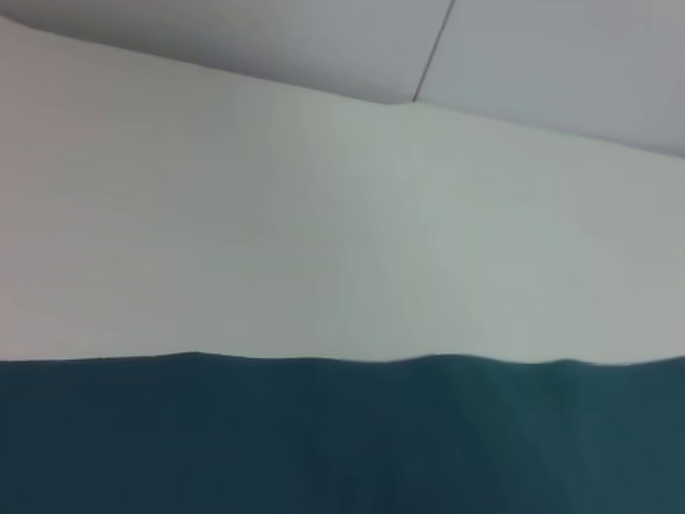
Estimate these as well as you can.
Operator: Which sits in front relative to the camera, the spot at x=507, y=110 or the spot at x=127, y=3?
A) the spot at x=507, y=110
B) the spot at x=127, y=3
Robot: B
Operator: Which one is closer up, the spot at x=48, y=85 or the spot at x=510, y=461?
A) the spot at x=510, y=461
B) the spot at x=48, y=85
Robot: A
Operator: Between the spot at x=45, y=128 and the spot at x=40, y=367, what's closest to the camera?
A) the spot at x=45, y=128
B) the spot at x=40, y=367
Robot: B
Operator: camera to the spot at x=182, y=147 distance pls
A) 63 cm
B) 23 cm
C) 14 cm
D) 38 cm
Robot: A
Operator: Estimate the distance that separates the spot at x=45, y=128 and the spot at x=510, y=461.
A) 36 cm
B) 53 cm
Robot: A
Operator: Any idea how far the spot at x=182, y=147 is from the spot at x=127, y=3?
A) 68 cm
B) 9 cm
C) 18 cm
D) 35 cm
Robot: C
